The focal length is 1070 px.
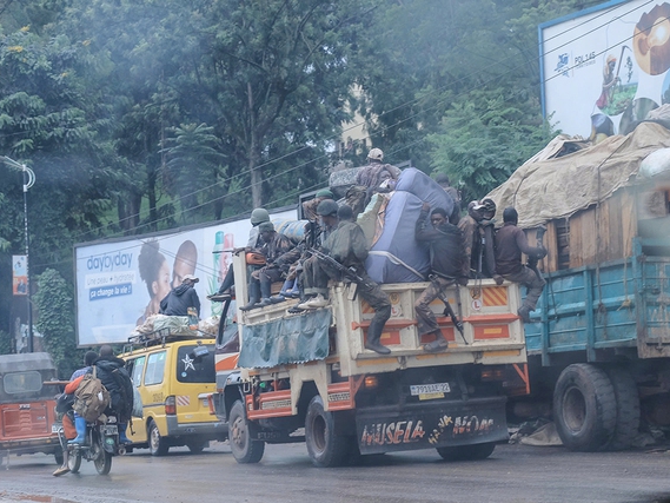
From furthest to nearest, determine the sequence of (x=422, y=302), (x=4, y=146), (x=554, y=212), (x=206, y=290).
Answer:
(x=4, y=146), (x=206, y=290), (x=554, y=212), (x=422, y=302)

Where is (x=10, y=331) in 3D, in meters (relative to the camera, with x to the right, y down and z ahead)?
(-11.11, 2.74, 36.64)

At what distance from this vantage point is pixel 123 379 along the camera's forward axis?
1425 centimetres

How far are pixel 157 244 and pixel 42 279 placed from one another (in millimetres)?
6193

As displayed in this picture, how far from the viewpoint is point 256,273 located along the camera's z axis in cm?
1325

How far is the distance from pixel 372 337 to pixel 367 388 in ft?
1.87

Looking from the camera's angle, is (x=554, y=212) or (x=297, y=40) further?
(x=297, y=40)

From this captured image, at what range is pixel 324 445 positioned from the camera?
11.8 m

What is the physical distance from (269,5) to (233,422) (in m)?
23.6

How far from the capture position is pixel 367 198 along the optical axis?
12.1 meters

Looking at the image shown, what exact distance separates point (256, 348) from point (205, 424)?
4.09 metres

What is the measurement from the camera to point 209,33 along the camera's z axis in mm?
35181

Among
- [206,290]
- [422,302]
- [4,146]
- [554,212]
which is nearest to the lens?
[422,302]

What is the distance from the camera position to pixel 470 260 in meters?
11.6

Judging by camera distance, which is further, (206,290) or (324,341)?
(206,290)

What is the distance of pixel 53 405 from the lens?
1846cm

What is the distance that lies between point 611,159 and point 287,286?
4.00 m

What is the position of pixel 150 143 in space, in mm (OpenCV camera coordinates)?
(-6782, -3974, 39333)

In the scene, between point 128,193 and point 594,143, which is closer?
point 594,143

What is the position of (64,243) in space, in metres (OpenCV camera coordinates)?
(-9.45, -0.29, 37.42)

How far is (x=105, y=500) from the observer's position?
10.1m

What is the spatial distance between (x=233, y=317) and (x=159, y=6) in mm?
22742

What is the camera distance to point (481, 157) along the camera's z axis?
21364 millimetres
